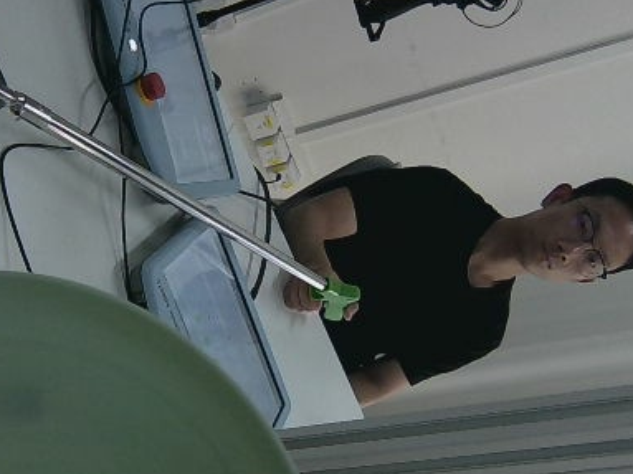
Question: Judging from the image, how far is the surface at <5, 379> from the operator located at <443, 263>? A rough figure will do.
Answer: Approximately 144 centimetres.

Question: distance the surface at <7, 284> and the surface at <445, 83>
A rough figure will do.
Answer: About 226 centimetres, straight-line.

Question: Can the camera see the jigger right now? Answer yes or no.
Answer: no

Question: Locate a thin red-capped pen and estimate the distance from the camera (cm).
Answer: This image doesn't seem to have a thin red-capped pen in it.

